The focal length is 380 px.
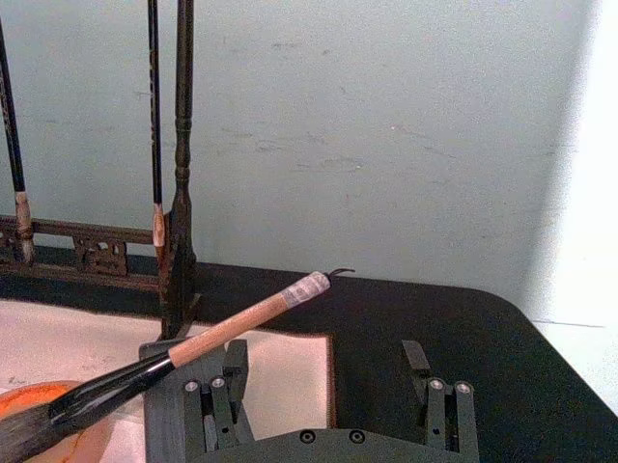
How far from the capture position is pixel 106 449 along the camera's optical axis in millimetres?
250

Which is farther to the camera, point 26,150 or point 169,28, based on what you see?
point 26,150

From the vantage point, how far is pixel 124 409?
0.917 ft

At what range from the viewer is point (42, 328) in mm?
359

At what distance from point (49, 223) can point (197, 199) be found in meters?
0.196

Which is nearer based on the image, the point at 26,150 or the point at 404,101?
the point at 404,101

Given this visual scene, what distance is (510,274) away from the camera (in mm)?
528

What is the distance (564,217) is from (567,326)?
0.173 meters

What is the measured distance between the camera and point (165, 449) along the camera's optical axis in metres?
0.221

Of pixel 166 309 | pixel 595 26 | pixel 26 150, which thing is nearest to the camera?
pixel 166 309

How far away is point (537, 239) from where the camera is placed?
509 mm

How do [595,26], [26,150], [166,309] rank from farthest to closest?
[26,150]
[595,26]
[166,309]

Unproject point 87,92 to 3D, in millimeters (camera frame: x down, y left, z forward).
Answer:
(-175, 274, 471)

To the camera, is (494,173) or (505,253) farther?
(505,253)

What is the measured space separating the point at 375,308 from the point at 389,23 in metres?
0.330

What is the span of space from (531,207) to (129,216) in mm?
541

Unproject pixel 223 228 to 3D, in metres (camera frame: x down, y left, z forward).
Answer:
(-0.005, 0.115, 0.524)

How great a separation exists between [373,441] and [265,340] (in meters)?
0.278

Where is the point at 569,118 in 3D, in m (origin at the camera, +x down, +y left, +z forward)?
(-0.138, -0.317, 0.455)

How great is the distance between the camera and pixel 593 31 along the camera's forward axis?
16.70 inches

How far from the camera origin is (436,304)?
47.5 centimetres

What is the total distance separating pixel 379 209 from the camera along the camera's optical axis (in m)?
0.505

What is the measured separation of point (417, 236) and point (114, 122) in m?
0.423
